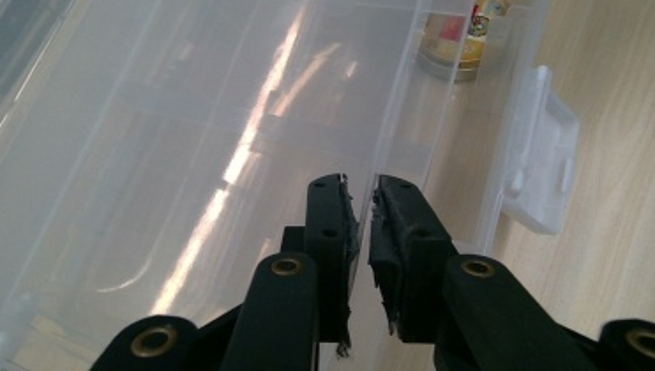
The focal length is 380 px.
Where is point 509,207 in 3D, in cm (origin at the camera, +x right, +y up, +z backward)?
(8.3, -1.0, -17.4)

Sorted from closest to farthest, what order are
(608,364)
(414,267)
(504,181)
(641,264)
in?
(608,364) < (414,267) < (504,181) < (641,264)

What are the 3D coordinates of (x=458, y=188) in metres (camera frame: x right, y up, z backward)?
(0.091, -0.002, -0.266)

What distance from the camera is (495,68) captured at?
28.6cm

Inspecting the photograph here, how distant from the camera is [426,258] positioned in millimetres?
79

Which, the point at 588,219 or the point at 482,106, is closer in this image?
the point at 588,219

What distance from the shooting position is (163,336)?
0.060 metres

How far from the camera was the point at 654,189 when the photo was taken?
238 millimetres

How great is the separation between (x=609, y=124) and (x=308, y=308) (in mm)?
283

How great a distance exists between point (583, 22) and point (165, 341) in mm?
352

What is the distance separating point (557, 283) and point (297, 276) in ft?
0.727

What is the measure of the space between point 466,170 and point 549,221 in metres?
0.083

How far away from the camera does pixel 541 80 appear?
0.176 meters

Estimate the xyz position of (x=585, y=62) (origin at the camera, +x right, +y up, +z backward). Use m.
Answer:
(0.188, 0.089, -0.278)

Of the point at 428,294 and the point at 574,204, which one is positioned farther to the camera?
the point at 574,204

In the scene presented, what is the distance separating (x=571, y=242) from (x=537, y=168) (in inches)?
3.14

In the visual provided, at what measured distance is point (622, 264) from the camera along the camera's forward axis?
0.228 meters

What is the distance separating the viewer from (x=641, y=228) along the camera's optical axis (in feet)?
0.762

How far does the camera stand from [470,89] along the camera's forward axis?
0.290 meters

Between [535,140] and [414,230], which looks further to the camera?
[535,140]

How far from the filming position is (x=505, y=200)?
170 millimetres

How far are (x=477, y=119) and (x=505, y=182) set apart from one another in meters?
0.126

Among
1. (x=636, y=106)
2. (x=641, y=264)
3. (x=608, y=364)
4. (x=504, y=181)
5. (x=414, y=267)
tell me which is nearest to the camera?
(x=608, y=364)
